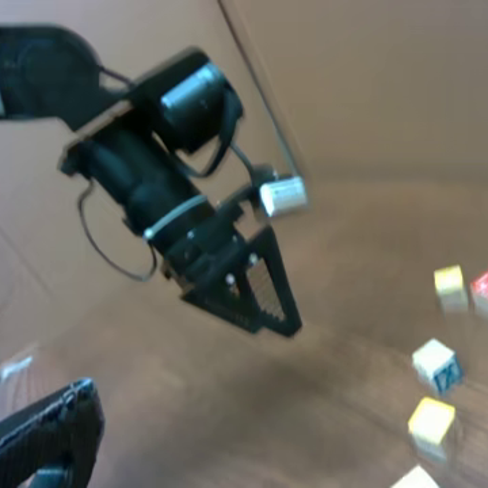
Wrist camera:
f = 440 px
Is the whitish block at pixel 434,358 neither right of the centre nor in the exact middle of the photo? no
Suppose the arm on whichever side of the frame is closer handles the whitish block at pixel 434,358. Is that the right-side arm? yes
